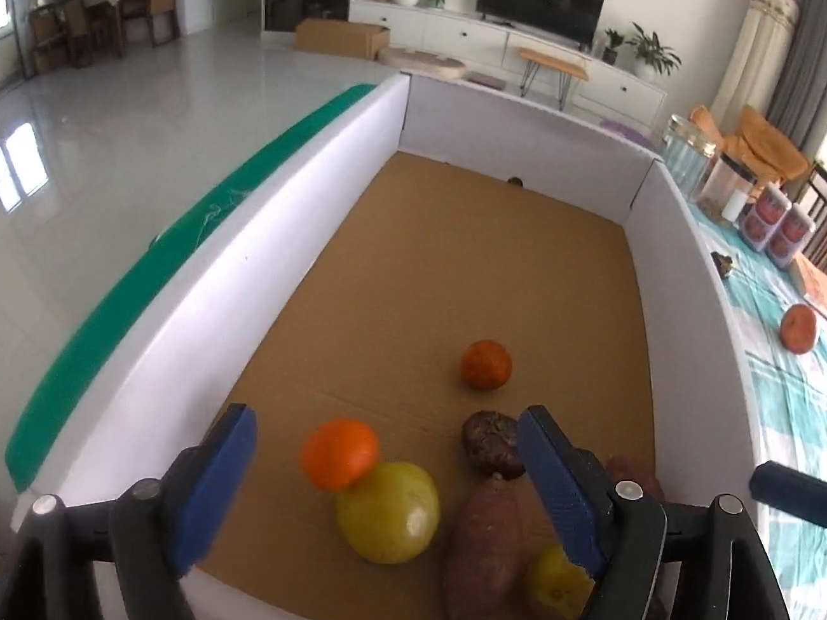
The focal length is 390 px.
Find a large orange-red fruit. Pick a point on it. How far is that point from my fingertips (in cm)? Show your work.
Where the fingertips would meet: pixel (384, 406), depth ~ 13.1 cm
Large orange-red fruit: pixel (486, 366), depth ~ 22.6 cm
Ahead = object depth - fingertip depth = 22.6 - 13.1 = 9.5 cm
Right of the fingertips ~ 6.0 cm
Down from the fingertips ~ 0.2 cm
Distance = sqrt(ahead**2 + right**2 + down**2) = sqrt(9.5**2 + 6.0**2 + 0.2**2) = 11.2 cm
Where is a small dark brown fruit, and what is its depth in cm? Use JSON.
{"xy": [490, 432], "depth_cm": 19.9}
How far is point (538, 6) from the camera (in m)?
1.983
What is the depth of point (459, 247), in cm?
33.0
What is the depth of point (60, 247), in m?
1.084
